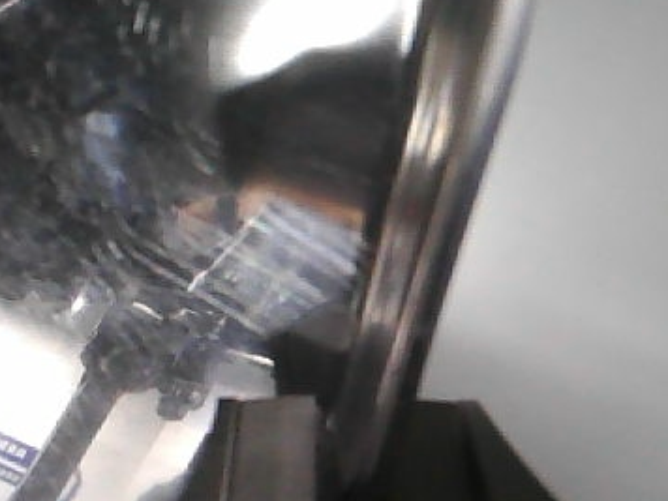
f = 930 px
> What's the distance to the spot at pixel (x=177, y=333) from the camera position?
0.159 metres
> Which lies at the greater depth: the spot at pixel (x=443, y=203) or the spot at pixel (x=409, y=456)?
the spot at pixel (x=443, y=203)
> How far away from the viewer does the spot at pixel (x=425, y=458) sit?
0.101 metres
